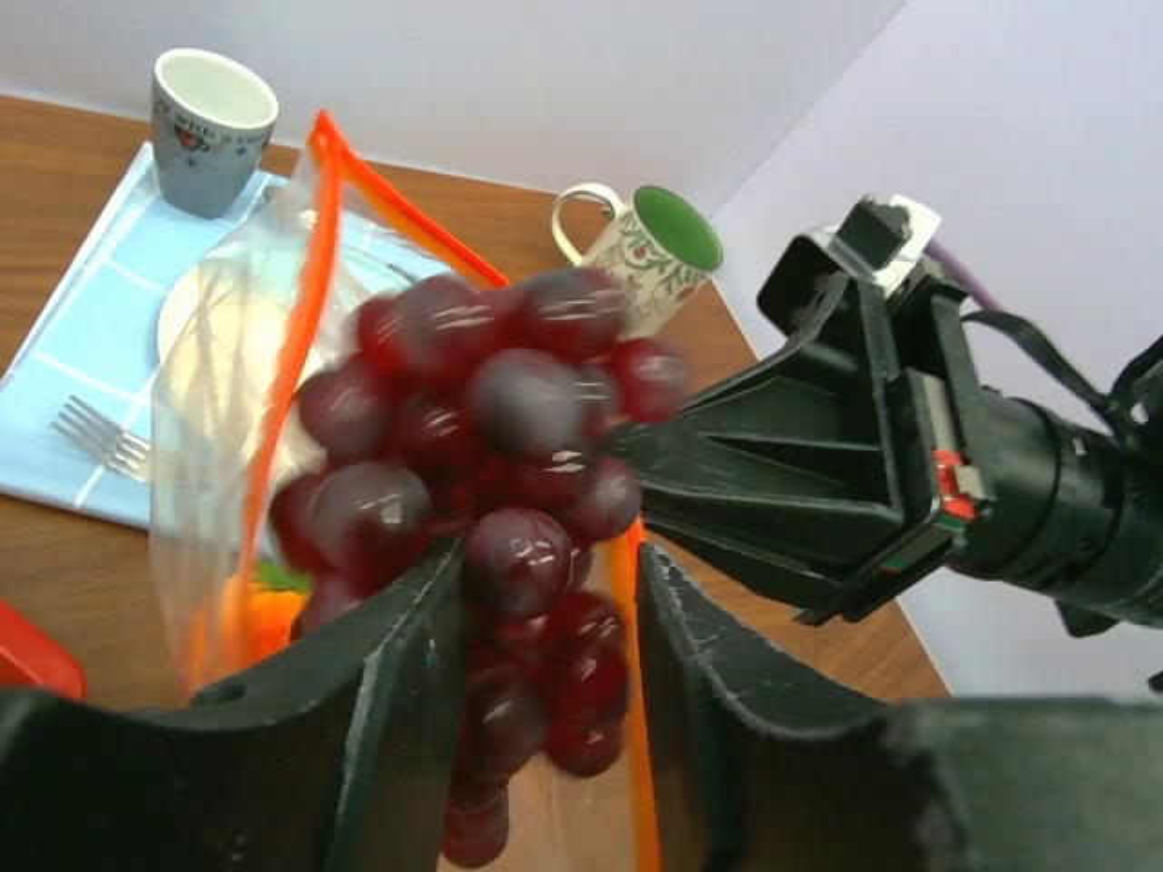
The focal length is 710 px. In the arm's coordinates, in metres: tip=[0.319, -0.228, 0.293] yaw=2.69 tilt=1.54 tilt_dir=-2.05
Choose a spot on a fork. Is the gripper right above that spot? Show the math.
Fork: pixel (82, 426)
Spot straight below the gripper: (554, 558)
Offset right in the image ≈ -0.140 m
Offset up in the image ≈ 0.167 m
Image right, in the arm's axes = (cos(yaw), sin(yaw)) = (cos(2.69), sin(2.69)) = (-0.900, 0.436)
Image up, in the arm's axes = (-sin(yaw), cos(yaw)) = (-0.436, -0.900)
Move = offset right × image right + offset up × image up = -0.140 × (-0.900, 0.436) + 0.167 × (-0.436, -0.900) = (0.053, -0.211) m
Target = tip + move = (0.319, -0.228) + (0.053, -0.211) = (0.372, -0.439) m
Distance to move = √(0.053² + (-0.211)²) = 0.218 m
Lined up (within 0.02 m)? 0.218 ≥ 0.02, so no
